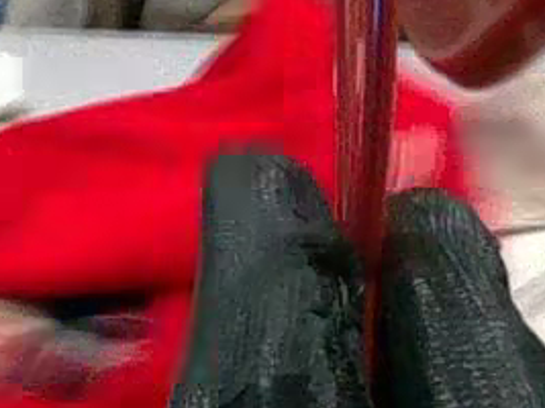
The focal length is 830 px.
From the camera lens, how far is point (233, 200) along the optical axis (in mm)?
80

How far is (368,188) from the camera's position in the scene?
0.290 feet

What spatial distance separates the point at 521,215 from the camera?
0.364m

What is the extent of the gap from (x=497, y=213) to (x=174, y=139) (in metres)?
0.151

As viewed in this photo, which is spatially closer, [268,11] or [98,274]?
[98,274]

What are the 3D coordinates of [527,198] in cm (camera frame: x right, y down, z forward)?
(11.5, -0.3, 37.1)

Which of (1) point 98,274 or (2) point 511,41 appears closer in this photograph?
(2) point 511,41

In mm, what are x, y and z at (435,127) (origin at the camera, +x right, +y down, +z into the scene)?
(85, -41, 430)

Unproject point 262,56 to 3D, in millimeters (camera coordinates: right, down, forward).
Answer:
(-6, -86, 471)

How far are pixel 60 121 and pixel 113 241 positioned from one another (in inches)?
2.84

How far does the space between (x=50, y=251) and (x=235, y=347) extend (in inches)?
10.21

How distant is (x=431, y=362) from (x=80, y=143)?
1.013ft

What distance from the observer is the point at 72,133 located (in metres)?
0.355

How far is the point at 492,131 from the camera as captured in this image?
1.365 ft

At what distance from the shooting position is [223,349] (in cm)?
6.3

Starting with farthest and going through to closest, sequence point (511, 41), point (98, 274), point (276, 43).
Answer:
1. point (276, 43)
2. point (98, 274)
3. point (511, 41)

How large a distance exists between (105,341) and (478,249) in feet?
0.757

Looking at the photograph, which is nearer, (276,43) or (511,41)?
(511,41)

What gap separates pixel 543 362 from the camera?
0.066 metres

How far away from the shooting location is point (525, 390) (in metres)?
0.062

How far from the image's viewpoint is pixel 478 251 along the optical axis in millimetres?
78

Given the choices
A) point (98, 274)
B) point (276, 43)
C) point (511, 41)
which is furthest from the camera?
point (276, 43)
